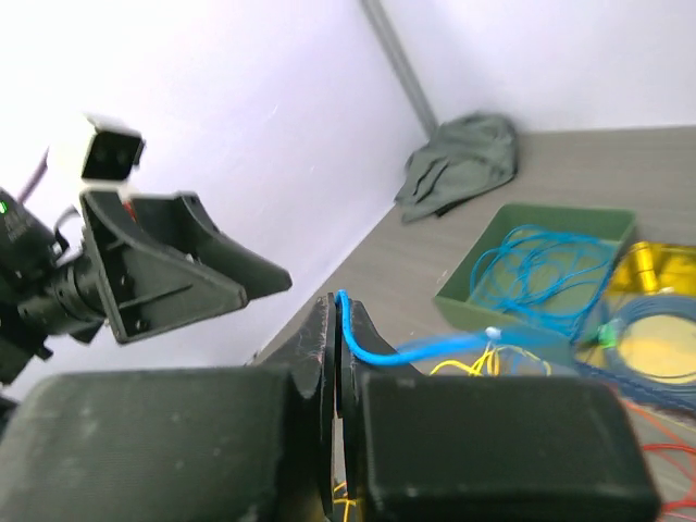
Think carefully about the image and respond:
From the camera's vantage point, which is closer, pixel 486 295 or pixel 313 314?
pixel 313 314

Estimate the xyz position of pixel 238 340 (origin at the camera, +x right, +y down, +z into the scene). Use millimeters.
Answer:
(-220, 159, 844)

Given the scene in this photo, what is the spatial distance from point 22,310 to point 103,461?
350mm

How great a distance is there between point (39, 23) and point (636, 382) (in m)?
0.847

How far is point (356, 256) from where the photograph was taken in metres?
0.844

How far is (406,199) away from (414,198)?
2.6 cm

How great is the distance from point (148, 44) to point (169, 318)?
1.896 feet

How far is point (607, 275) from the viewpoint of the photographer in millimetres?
456

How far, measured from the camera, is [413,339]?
2.020 feet

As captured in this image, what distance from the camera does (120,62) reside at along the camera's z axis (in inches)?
25.22

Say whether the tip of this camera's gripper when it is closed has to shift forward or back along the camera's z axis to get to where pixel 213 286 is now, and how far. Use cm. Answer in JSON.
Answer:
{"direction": "forward", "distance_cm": 10.4}

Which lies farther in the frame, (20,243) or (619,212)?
(619,212)

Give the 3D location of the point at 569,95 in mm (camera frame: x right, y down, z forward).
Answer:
(373, -281, 716)

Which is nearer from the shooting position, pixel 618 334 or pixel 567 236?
pixel 618 334

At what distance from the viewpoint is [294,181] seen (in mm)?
841

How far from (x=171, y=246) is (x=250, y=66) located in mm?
547

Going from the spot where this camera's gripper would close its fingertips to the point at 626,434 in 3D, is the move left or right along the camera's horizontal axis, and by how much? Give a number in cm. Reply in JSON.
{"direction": "right", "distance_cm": 2.3}

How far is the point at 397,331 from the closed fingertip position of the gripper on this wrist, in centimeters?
50.9

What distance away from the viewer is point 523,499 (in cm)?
2.9

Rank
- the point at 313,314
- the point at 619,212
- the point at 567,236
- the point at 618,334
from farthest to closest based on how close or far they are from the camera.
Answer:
the point at 567,236 → the point at 619,212 → the point at 618,334 → the point at 313,314

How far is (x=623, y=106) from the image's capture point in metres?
0.668

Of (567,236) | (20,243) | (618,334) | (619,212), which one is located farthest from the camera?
(567,236)

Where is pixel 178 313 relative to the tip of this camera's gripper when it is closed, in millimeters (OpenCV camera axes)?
(-102, 15, 110)

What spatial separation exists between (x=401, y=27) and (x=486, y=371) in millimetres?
693

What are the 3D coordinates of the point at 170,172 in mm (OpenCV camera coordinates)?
(-301, -148, 711)

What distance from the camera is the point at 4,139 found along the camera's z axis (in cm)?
58.4

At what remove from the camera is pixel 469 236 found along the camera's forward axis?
709 millimetres
